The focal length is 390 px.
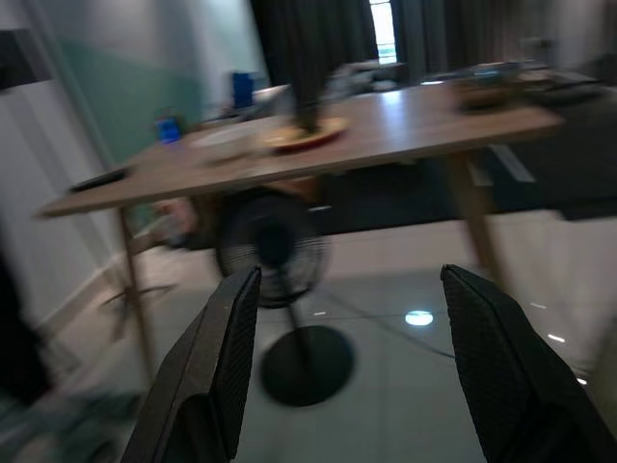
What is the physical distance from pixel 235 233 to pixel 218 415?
980 millimetres

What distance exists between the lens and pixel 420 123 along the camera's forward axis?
0.82 meters

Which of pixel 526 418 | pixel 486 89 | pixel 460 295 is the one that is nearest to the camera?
pixel 526 418

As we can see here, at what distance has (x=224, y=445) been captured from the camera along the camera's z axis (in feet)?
0.24

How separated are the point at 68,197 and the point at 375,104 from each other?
2.687 ft

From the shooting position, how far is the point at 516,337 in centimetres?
7.6

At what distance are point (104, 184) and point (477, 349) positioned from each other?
1081mm

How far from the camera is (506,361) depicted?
0.07 metres

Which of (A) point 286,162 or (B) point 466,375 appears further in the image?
(A) point 286,162

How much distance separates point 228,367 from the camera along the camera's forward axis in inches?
2.99

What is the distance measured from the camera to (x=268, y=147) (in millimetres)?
926

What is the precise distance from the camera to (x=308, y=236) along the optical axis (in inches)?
39.27

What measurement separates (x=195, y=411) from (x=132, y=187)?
95.7 centimetres

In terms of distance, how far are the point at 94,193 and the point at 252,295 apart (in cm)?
100.0

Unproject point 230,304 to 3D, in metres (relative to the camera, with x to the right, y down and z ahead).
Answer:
(-0.017, 0.017, 0.085)

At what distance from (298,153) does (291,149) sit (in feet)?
0.12

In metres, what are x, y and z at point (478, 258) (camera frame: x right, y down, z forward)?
(0.370, 0.068, 0.851)

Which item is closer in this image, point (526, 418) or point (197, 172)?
point (526, 418)

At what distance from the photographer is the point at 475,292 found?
0.09m

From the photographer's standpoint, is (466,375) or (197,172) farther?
(197,172)

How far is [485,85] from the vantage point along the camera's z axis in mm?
813

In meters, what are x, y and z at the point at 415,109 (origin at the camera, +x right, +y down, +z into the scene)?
(0.252, -0.274, 0.917)

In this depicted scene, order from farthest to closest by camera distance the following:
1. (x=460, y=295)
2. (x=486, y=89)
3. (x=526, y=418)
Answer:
(x=486, y=89) → (x=460, y=295) → (x=526, y=418)
